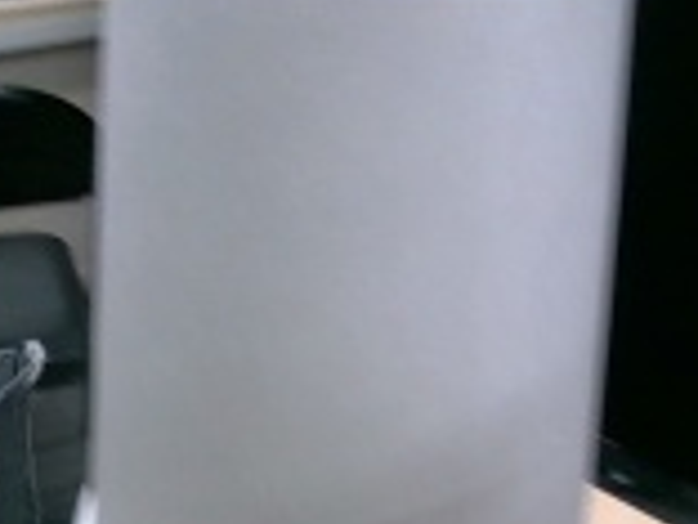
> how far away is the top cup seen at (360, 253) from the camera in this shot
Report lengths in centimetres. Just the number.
11
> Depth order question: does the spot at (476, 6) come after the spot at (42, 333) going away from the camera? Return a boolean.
False
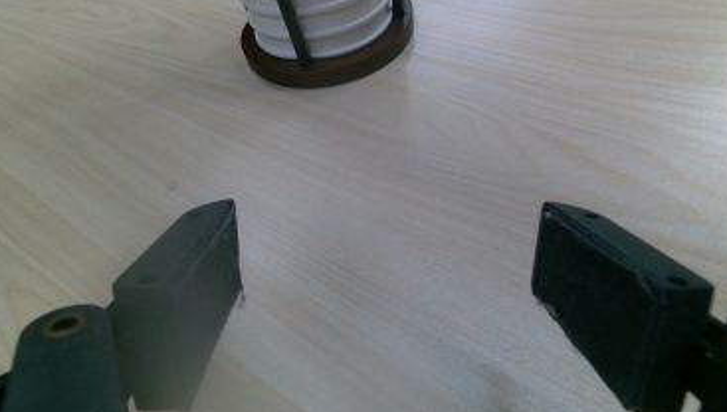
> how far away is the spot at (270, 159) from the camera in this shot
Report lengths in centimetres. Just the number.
21
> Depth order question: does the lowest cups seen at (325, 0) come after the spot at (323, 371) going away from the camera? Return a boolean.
True
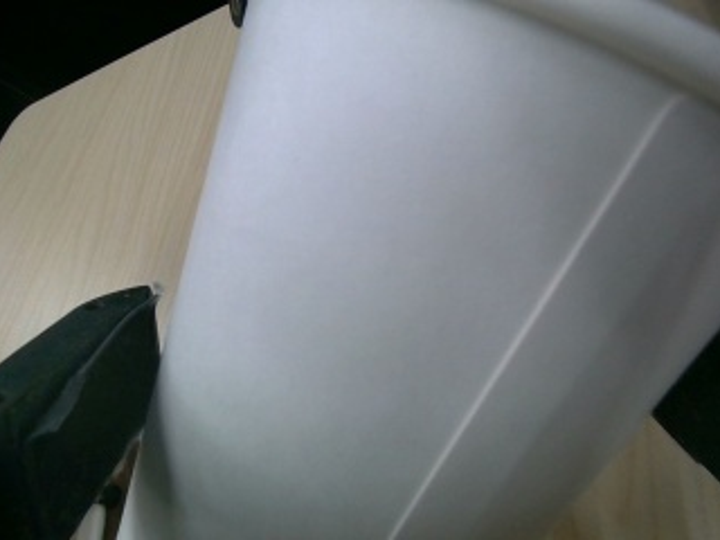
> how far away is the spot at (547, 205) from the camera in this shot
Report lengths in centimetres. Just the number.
5
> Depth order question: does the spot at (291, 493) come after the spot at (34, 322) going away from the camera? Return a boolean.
False
